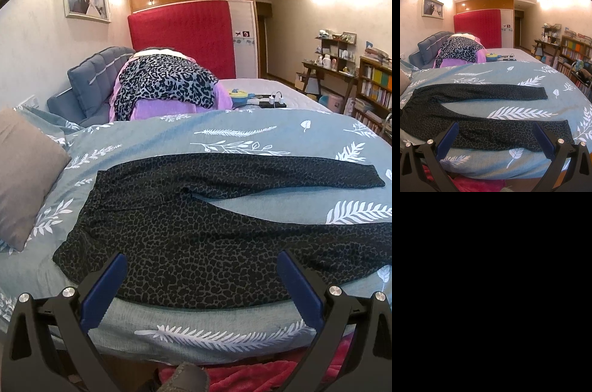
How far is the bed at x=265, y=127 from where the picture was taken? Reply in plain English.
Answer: The bed at x=265, y=127 is at a depth of 642 mm.
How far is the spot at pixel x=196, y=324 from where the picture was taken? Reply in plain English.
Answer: The spot at pixel x=196, y=324 is at a depth of 213 mm.
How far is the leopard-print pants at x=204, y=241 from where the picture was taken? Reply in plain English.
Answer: The leopard-print pants at x=204, y=241 is at a depth of 325 mm.
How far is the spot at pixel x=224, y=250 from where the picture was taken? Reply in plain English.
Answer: The spot at pixel x=224, y=250 is at a depth of 307 mm.
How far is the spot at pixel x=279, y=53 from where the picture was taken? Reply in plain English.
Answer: The spot at pixel x=279, y=53 is at a depth of 3605 mm.
